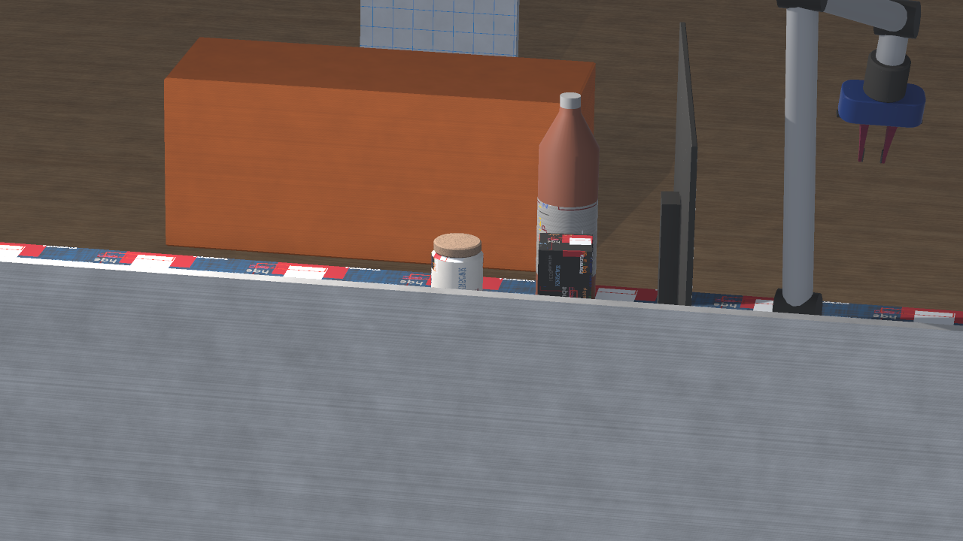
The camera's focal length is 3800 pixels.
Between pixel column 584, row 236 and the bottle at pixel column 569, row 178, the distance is 0.25 m.
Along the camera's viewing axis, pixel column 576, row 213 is 5.51 m out.
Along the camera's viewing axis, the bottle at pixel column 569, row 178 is 5.49 m out.
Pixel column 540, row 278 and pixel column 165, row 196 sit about 2.53 m from each other.
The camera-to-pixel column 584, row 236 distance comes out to 5.26 m.
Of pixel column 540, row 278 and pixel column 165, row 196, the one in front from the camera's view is pixel column 540, row 278.
